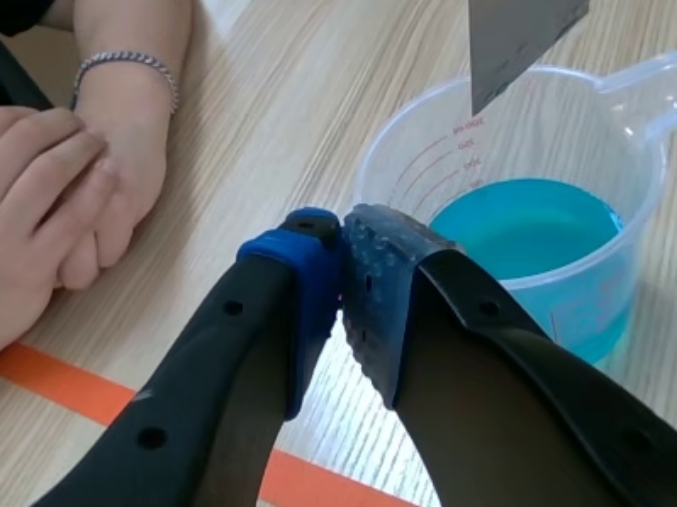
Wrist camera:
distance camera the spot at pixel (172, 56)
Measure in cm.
43.7
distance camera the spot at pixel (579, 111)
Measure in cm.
23.2
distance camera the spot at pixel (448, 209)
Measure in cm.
27.5
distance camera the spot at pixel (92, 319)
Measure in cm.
35.3
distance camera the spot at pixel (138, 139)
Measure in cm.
35.9
